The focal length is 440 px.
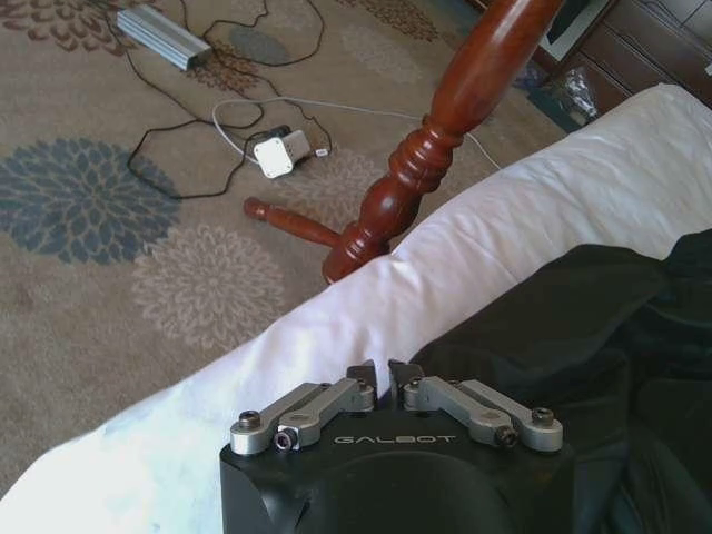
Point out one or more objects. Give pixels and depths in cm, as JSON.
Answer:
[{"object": "white adapter", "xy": [273, 154], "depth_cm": 123.0}]

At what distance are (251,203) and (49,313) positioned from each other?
511mm

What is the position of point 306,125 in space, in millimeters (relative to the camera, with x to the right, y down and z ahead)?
(-180, -511, 1513)

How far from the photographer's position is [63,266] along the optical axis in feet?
2.856

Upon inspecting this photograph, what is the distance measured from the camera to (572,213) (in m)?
0.526

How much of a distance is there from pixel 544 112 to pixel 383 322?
2.821 metres

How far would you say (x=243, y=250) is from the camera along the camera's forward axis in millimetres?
1086

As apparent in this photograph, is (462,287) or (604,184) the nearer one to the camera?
(462,287)

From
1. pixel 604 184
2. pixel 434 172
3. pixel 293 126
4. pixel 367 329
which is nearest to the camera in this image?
pixel 367 329

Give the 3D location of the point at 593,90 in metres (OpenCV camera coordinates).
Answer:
(1.471, -1.144, 2.730)

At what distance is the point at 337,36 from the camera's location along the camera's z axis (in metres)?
2.035

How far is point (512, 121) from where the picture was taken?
2.369 m

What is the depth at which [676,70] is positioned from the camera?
2.452 m

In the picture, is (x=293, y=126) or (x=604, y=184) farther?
(x=293, y=126)

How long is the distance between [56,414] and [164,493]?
681 millimetres

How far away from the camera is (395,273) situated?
344mm

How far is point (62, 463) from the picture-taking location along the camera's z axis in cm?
21.4

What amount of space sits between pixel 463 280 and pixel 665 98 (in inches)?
49.01
